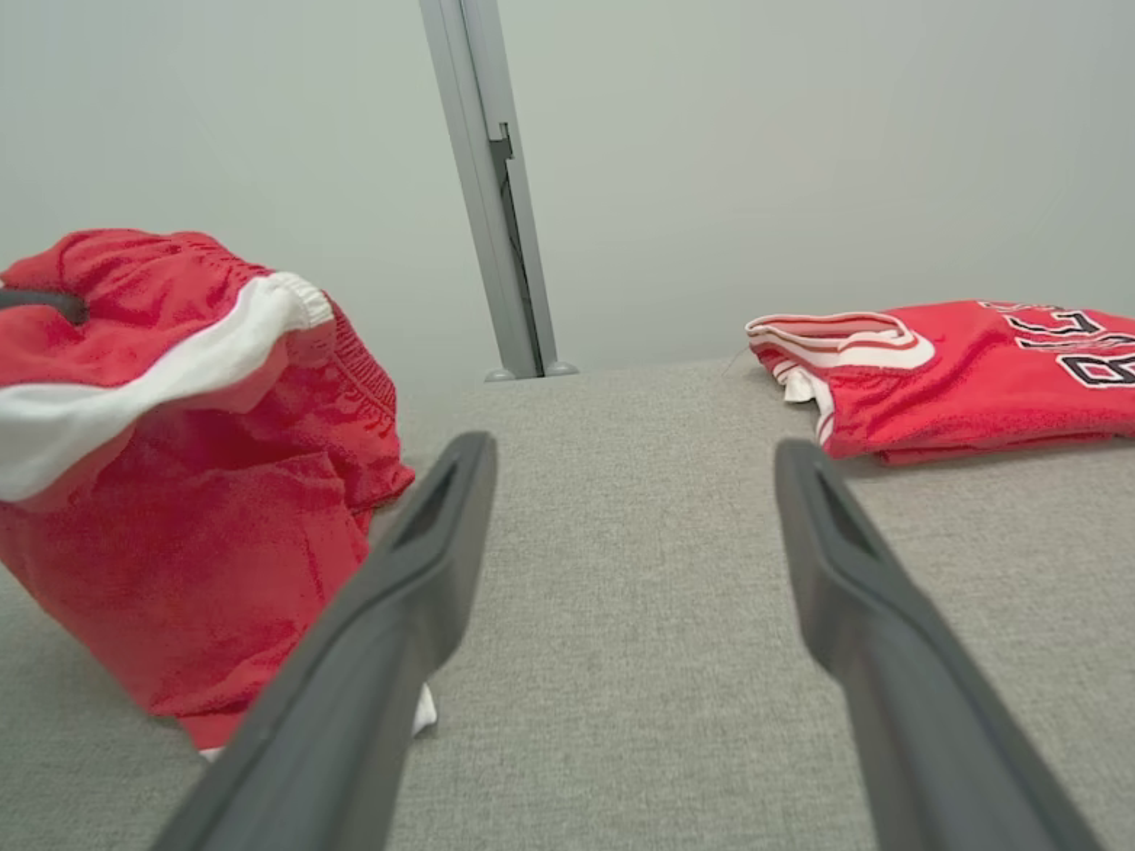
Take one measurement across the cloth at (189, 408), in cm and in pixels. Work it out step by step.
Actual span ≈ 13.0 cm
Edge pixels: (19, 579), (313, 285)
Span in the image = √((313 - 19)² + (579 - 285)²) = 416 px
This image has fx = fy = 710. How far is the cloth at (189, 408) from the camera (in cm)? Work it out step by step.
Distance from the camera = focal length × actual span / span in the image = 710 × 13.0 / 416 = 22.2 cm
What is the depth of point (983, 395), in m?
0.35
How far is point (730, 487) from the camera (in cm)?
34.6
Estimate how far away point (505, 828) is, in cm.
21.4
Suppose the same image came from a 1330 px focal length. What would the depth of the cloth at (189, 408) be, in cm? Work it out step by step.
Distance from the camera = focal length × actual span / span in the image = 1330 × 13.0 / 416 = 41.6 cm
